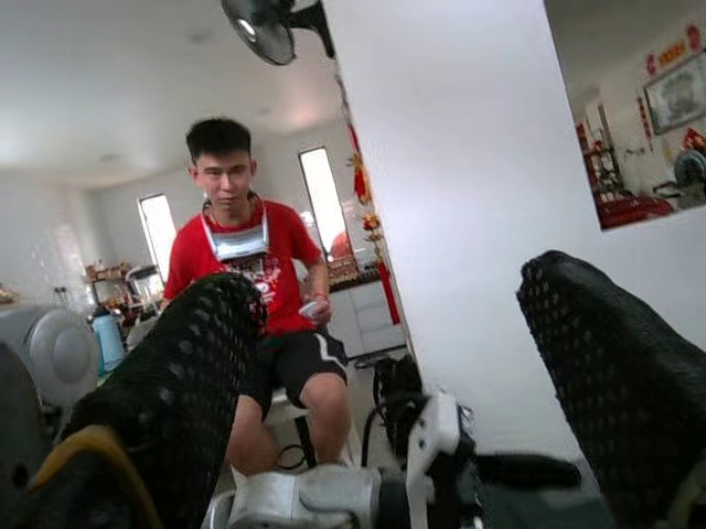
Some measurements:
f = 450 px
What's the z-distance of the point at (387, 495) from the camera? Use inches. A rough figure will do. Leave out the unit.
12
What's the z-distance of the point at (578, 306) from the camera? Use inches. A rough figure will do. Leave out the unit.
3
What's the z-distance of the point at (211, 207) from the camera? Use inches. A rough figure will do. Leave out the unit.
44
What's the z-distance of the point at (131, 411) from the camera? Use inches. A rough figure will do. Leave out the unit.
2
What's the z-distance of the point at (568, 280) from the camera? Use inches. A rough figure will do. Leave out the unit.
3
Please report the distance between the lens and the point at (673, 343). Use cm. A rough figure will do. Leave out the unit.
6
